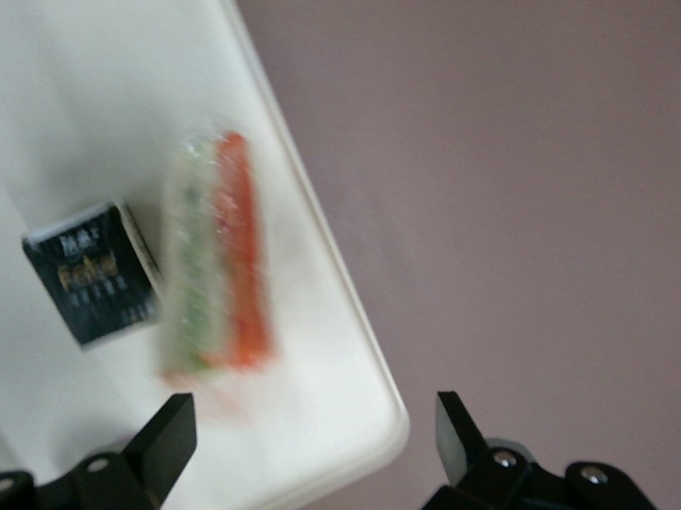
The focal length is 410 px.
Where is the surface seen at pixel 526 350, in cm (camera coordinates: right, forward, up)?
(14.3, 32.2, -7.5)

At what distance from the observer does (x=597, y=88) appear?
11.60 inches

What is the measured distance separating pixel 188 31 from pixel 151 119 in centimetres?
5.7

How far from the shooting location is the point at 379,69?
267 millimetres

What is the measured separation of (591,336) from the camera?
33.0 cm

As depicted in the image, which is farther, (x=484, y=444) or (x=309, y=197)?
(x=309, y=197)

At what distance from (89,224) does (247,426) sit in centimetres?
17.0

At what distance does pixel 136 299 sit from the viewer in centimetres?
23.7

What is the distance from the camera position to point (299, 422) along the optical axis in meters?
0.298

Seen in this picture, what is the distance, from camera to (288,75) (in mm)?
258

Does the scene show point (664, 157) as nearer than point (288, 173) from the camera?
No

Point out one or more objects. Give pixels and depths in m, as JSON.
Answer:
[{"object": "brown tablecloth", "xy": [511, 191], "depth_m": 0.297}, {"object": "sandwich", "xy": [218, 256], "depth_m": 0.227}, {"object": "small black packet", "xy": [90, 274], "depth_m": 0.230}]

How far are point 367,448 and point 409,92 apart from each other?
26.0cm

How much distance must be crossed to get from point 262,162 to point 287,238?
5.2 centimetres

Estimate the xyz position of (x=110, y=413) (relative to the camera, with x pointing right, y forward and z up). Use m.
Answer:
(-0.159, 0.274, -0.107)

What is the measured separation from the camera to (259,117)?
0.259m

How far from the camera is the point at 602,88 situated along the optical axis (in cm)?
29.5

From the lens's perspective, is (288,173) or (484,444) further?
(288,173)
